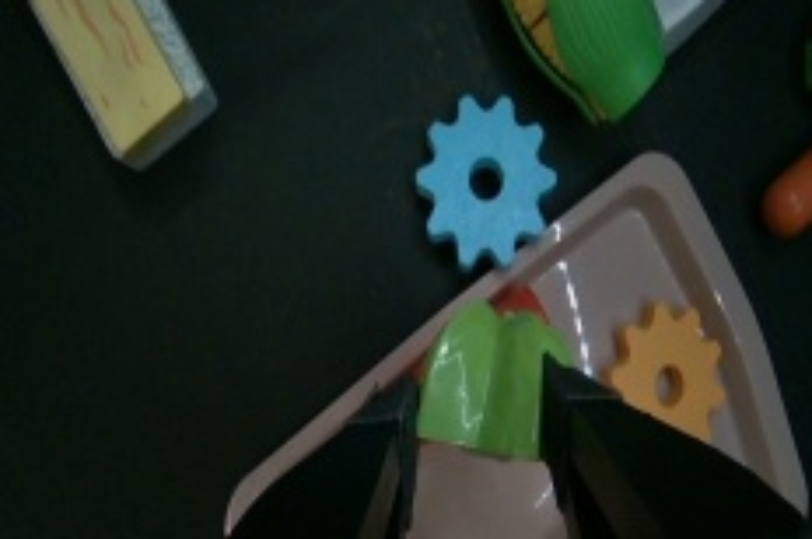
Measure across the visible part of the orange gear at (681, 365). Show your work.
Real span ≈ 4.4 cm
Edges: (614, 332), (721, 386)
Apparent span = √((721 − 614)² + (386 − 332)²) = 120 px
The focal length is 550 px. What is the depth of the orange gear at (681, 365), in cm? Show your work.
Distance = focal length × real span / apparent span = 550 × 4.4 / 120 = 20.2 cm
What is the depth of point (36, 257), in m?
0.18
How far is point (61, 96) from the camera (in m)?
0.19
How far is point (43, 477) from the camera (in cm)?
18.6
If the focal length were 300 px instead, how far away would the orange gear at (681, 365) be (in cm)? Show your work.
Distance = focal length × real span / apparent span = 300 × 4.4 / 120 = 11.0 cm
